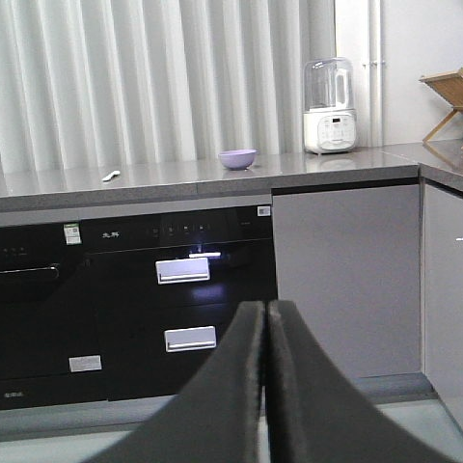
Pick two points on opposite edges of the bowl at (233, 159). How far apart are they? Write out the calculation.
True size ≈ 11.4 cm
Edges: (220, 160), (254, 158)
Size in the image = √((254 - 220)² + (160 - 158)²) = 34 px
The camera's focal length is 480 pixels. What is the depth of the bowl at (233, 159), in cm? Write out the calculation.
Depth = focal length × true size / size in the image = 480 × 11.4 / 34 = 160.9 cm
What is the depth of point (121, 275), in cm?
150.8
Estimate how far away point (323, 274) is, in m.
1.54
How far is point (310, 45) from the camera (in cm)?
203.1
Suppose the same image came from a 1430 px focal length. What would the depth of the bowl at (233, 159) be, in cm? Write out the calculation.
Depth = focal length × true size / size in the image = 1430 × 11.4 / 34 = 479.5 cm
